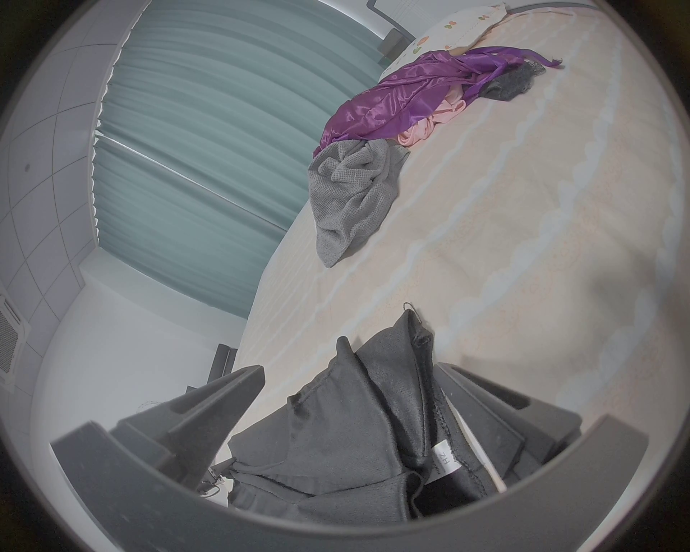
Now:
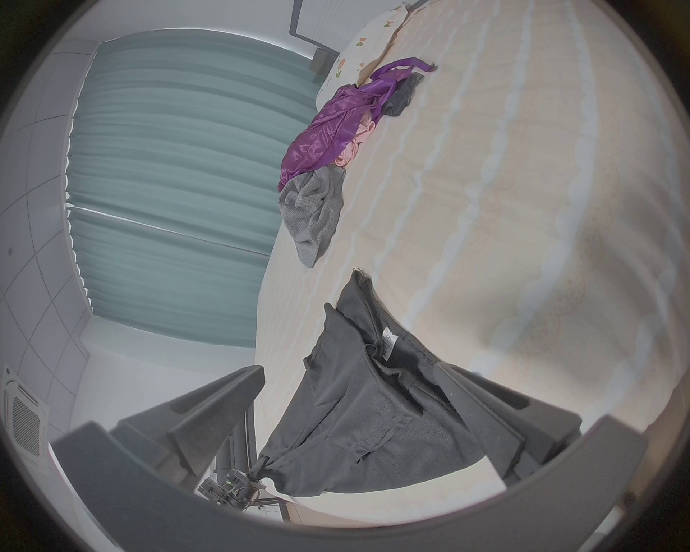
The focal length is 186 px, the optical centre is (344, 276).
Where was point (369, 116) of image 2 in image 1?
[459, 93]
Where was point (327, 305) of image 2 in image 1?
[343, 341]
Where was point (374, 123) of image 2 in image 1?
[465, 103]
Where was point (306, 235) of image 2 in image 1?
[335, 223]
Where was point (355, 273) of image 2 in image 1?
[408, 315]
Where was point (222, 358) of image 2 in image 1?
[213, 320]
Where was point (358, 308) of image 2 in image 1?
[400, 382]
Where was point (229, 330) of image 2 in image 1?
[227, 295]
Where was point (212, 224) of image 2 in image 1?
[235, 184]
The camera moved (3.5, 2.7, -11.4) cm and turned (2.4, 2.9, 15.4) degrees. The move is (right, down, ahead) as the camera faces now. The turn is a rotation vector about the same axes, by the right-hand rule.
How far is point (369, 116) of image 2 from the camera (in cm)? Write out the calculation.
Same point in image 1: (459, 93)
Lens distortion: too large to triangulate
Depth: about 31.6 cm
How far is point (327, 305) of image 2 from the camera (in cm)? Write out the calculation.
Same point in image 1: (343, 341)
Lens distortion: small
Without the rotation = (343, 341) rotated by (-2.4, -2.9, -15.4) degrees = (352, 349)
Disparity in y = 349 - 305 = 44 px
Pixels from centre = 349 - 276 = 73 px
Depth = (focal length * move down - pixels from centre * move ahead) / disparity = (186 * 2.7 - 73 * (-11.4)) / 44 = (502.2 - (-832.2)) / 44 = 1334.4 / 44 = 30.3 cm
